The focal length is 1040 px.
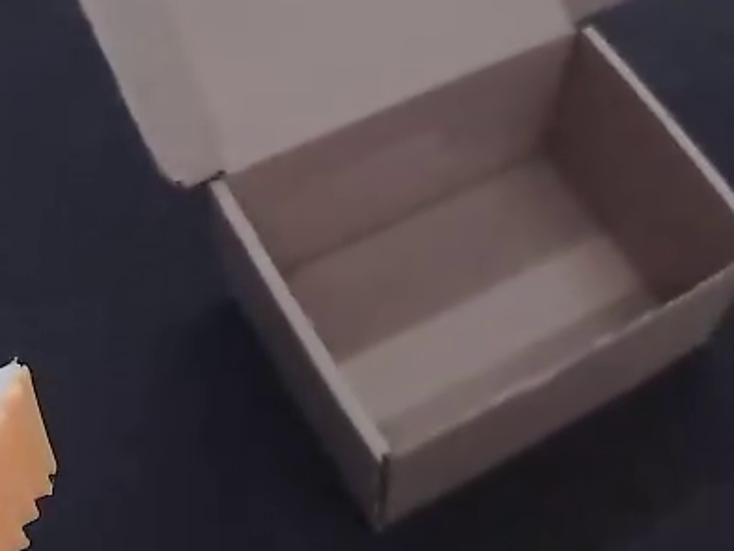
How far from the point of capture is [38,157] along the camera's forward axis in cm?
48.8

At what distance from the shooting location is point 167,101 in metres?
0.327

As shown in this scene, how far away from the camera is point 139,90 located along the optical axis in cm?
30.0

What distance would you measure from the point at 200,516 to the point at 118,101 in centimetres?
22.0

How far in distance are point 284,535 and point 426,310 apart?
0.119m

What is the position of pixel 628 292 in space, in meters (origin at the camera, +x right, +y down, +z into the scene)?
(0.118, 0.008, 0.458)

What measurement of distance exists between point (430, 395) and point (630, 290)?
10.5 cm

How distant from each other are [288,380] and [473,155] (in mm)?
134

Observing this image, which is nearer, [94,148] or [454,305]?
[454,305]

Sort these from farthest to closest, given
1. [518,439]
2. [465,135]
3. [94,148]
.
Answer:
[94,148]
[465,135]
[518,439]

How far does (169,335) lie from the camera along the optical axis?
1.460ft

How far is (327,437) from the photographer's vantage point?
0.398 m

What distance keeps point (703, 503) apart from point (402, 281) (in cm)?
16.6

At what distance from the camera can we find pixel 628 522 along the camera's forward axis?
40.8 centimetres

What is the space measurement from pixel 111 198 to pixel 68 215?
0.075 feet

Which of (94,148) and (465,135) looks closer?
(465,135)

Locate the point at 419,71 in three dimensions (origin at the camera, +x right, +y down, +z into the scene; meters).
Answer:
(0.020, -0.080, 0.402)

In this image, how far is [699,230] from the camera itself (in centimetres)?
40.4

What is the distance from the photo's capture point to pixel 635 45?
537 millimetres

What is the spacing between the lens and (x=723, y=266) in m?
0.399

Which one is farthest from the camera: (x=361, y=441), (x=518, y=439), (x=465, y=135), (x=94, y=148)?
(x=94, y=148)

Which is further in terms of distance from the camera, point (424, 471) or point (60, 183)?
point (60, 183)

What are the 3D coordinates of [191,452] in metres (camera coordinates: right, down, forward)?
(-0.074, 0.074, 0.419)
